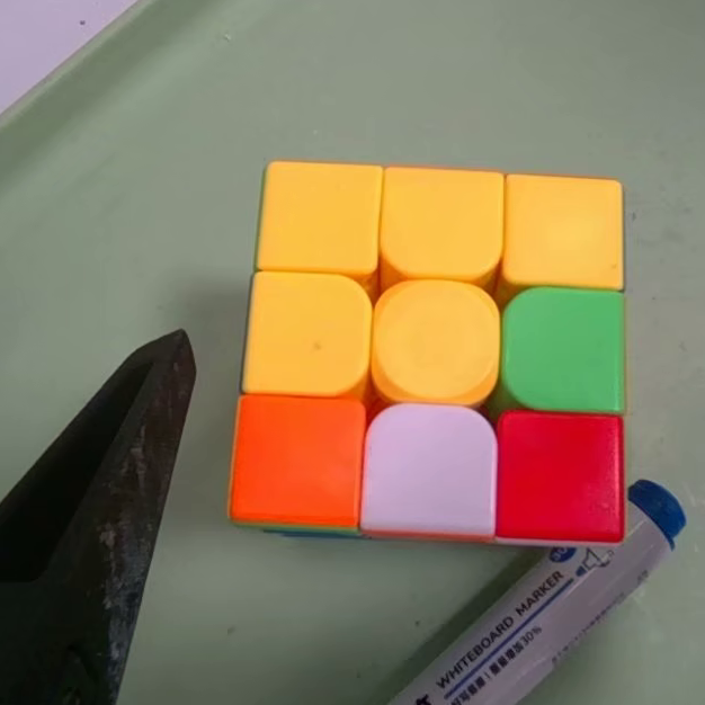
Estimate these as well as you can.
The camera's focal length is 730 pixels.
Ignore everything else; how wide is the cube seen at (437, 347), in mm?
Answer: Just about 19 mm.
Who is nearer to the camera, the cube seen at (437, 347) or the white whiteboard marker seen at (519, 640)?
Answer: The cube is nearer.
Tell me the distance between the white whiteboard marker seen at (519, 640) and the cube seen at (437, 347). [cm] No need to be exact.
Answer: About 6 cm apart.
